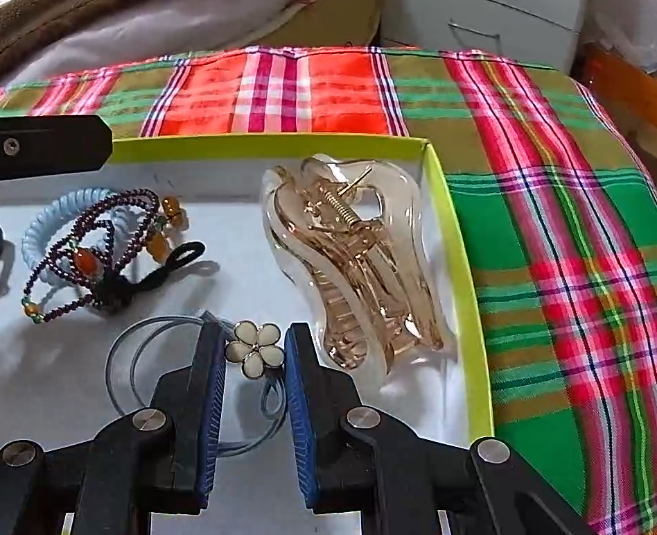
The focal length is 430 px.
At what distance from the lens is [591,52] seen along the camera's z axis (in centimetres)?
71.5

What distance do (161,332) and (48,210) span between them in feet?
0.293

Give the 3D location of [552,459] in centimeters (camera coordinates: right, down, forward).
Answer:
(7.9, 6.5, 12.1)

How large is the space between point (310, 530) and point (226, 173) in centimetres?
13.9

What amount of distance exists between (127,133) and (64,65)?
283mm

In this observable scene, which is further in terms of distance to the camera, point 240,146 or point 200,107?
point 200,107

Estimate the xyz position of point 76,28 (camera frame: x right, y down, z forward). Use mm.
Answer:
(-279, -273, 368)

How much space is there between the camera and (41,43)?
350 mm

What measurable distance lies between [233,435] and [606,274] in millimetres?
166

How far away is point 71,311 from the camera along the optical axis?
145mm

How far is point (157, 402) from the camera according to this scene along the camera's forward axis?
0.275 ft

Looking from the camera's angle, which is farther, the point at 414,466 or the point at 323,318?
the point at 323,318

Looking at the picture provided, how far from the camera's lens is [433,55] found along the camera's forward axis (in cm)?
26.4

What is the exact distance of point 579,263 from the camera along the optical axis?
16.7cm

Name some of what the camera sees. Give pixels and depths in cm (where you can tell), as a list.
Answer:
- light blue spiral tie (46, 228)
- purple bead bracelet (102, 235)
- plaid cloth (565, 215): 18.2 cm
- white flower hair tie (251, 350)

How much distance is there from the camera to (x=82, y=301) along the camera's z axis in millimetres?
136

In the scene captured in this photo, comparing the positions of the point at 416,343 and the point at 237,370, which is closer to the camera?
the point at 416,343

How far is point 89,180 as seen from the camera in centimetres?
17.2
